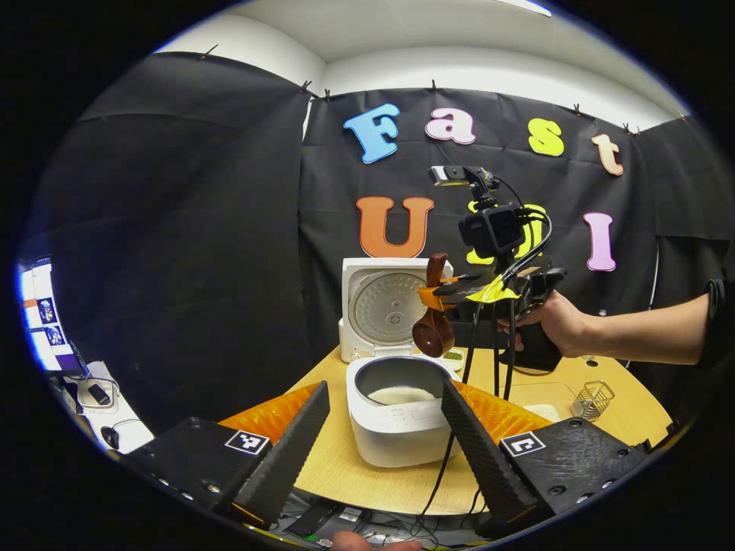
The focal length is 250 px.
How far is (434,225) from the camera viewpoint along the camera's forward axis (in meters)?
0.898

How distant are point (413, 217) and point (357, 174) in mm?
316

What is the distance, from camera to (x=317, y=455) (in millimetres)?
323

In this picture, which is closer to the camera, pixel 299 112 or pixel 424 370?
pixel 424 370

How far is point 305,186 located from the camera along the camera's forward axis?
3.153ft

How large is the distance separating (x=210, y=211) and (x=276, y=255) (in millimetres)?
330

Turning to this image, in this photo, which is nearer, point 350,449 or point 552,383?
point 350,449

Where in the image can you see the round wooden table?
(339, 471)

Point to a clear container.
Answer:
(542, 398)

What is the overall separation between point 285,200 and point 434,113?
2.506 feet

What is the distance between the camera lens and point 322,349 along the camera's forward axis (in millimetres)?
1067

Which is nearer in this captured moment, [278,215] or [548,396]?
[548,396]

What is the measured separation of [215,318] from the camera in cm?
69.3

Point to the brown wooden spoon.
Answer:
[433, 325]

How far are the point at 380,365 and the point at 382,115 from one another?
3.597 ft

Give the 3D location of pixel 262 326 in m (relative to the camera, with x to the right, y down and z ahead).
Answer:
(-0.408, 0.219, 0.865)

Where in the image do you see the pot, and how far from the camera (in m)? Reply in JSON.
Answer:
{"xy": [400, 395], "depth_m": 0.509}

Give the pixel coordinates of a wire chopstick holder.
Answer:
(592,398)

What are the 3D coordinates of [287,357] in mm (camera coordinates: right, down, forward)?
(-354, 399, 964)

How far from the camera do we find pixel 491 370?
61.9cm

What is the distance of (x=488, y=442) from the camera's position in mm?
65

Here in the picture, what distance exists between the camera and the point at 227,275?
727 mm

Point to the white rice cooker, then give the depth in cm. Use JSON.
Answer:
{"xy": [396, 432], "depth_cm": 26.6}
